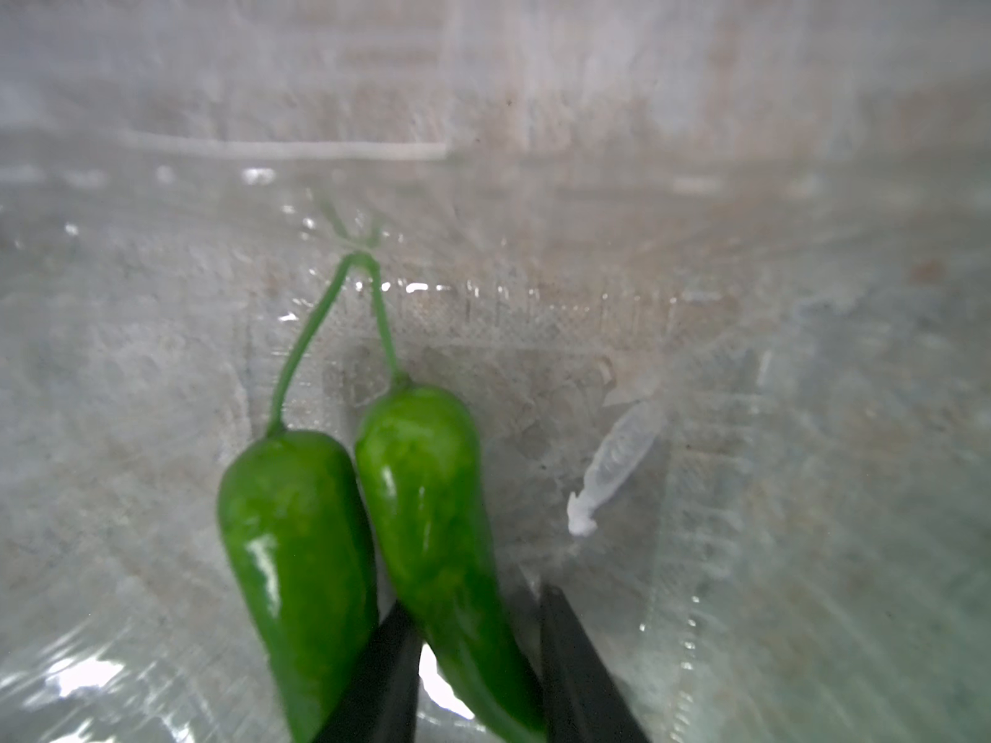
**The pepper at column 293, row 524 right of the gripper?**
no

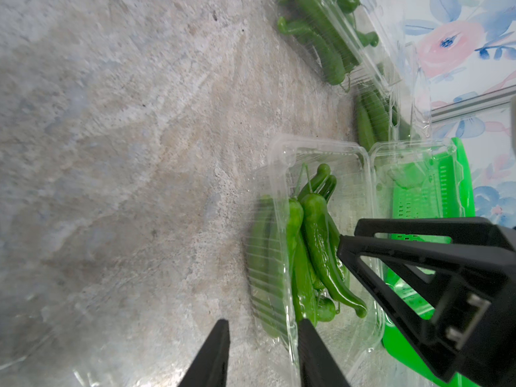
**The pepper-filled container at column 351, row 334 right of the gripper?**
yes

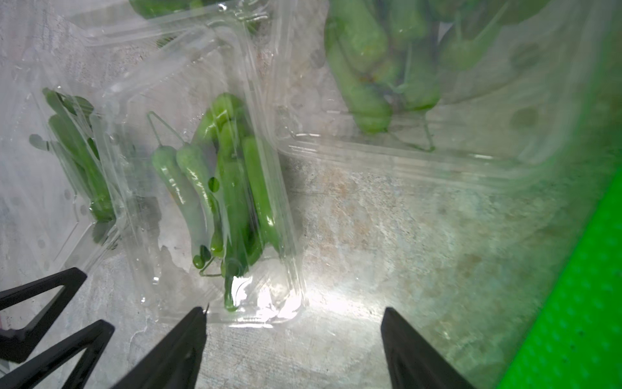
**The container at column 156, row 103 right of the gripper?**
no

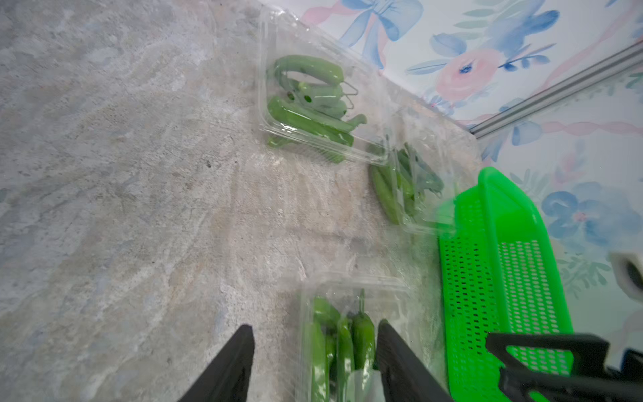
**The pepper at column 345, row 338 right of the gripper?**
yes

